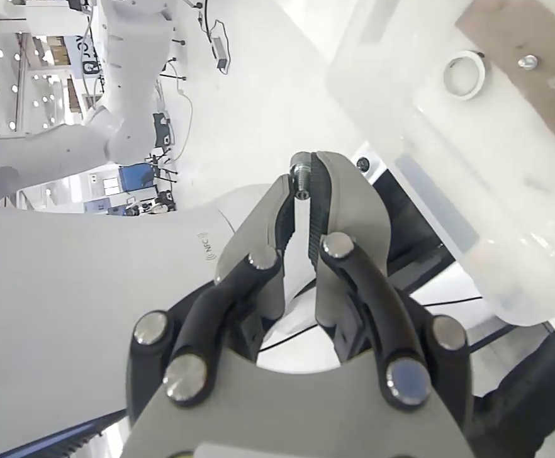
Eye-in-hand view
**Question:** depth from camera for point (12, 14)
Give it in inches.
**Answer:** 141.4 inches

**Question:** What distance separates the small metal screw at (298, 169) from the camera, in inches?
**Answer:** 4.9 inches

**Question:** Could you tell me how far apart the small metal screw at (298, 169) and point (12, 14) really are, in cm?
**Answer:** 581.7 centimeters

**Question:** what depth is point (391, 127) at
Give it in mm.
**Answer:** 375 millimeters

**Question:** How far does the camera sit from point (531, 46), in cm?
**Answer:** 22.2 centimeters

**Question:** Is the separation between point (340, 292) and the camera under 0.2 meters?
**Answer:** Yes

